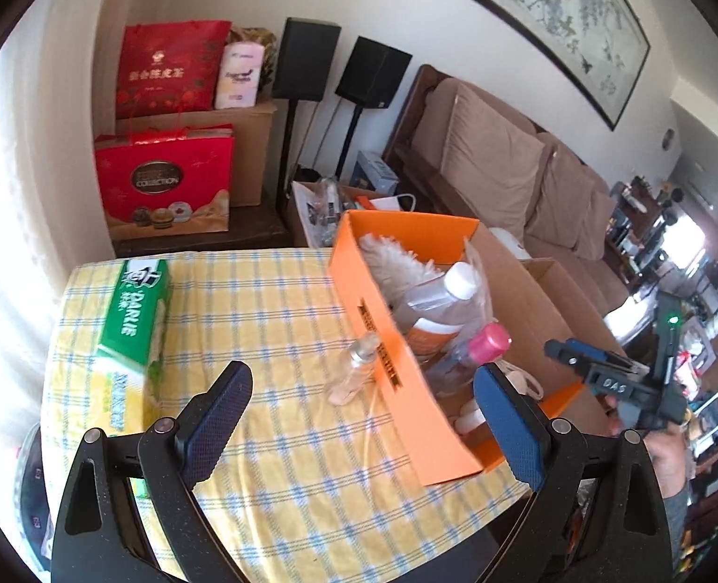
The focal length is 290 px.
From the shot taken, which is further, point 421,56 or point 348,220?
point 421,56

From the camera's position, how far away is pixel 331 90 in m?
0.817

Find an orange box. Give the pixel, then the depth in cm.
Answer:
(392, 357), 25.0 cm

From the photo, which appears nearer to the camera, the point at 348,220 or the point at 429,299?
the point at 429,299

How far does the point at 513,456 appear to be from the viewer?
71 millimetres

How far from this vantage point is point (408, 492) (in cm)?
22.2

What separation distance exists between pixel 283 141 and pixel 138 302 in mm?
728

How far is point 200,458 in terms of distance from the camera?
6.5 centimetres

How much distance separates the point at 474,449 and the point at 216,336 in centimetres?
30.0

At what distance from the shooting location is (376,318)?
0.269 m

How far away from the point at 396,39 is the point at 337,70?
25.4cm

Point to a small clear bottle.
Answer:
(355, 367)

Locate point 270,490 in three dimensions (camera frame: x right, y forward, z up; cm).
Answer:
(-7.5, 19.4, -16.8)

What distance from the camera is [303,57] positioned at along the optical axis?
0.523 meters

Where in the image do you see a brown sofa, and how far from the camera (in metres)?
(514, 171), 0.962 metres

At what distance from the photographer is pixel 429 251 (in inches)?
17.15

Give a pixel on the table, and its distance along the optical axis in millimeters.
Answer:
[271,451], 218 millimeters

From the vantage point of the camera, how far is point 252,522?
0.168m

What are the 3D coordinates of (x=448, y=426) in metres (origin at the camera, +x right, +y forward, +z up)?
(0.064, 0.186, -0.098)

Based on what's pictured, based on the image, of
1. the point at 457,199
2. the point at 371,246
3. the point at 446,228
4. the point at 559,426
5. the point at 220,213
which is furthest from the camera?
the point at 457,199

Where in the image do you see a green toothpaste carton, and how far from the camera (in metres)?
(134,320), 0.206 metres

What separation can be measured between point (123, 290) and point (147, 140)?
1.212 feet
